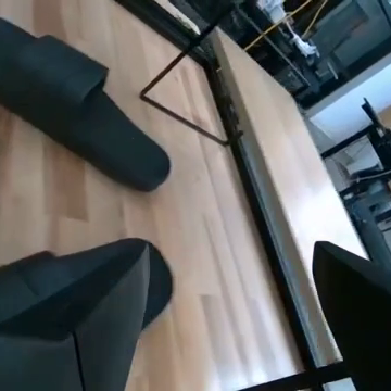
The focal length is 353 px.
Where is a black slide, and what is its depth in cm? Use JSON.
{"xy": [60, 92], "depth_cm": 31.3}
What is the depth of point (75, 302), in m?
0.067
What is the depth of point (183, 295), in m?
0.379
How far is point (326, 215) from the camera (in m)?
0.391
